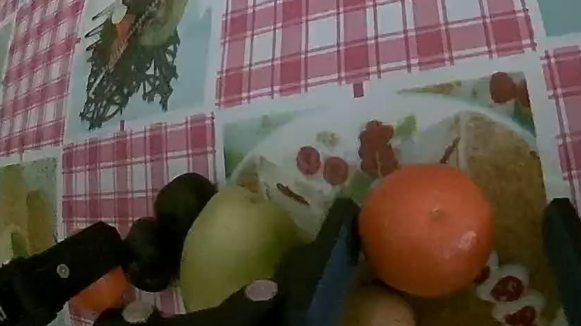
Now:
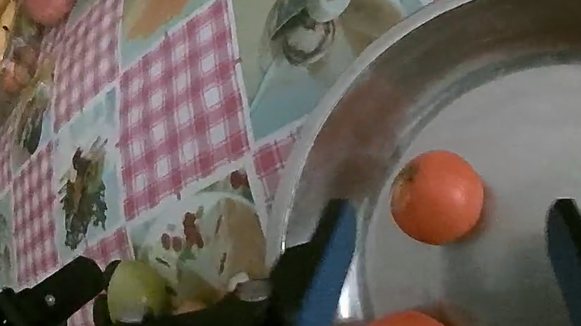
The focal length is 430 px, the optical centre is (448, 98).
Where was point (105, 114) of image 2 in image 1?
out of view
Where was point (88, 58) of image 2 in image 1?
out of view
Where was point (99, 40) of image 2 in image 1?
out of view
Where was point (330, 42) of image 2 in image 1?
out of view
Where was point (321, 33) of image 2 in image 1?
out of view
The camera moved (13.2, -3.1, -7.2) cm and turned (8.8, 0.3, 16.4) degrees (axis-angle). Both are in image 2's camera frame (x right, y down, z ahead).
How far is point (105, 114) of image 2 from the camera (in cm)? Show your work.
Same point in image 1: out of view, so can't triangulate
Estimated depth: about 25.9 cm
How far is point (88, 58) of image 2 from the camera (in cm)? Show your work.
Same point in image 1: out of view, so can't triangulate
Estimated depth: about 29.1 cm
